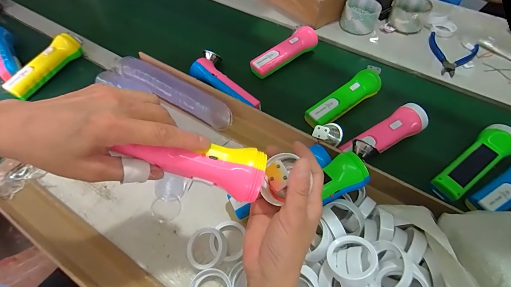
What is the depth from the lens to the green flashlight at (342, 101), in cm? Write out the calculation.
Edges: (309, 125), (379, 74)
Physical span parallel to the image plane ≈ 16.2 cm
Span in pixels = √((379 − 309)² + (125 − 74)²) = 87 px
Focal length ≈ 270 px
Depth = focal length × physical span ÷ span in pixels = 270 × 16.2 ÷ 87 = 50.3 cm
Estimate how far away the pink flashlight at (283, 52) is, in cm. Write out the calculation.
Edges: (253, 73), (315, 32)
Physical span parallel to the image plane ≈ 16.1 cm
Span in pixels = √((315 − 253)² + (73 − 32)²) = 74 px
Depth = focal length × physical span ÷ span in pixels = 270 × 16.1 ÷ 74 = 58.7 cm
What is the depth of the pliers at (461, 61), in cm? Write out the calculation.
Edges: (428, 38), (478, 51)
Physical span parallel to the image plane ≈ 11.4 cm
Span in pixels = √((478 − 428)² + (51 − 38)²) = 52 px
Depth = focal length × physical span ÷ span in pixels = 270 × 11.4 ÷ 52 = 59.2 cm
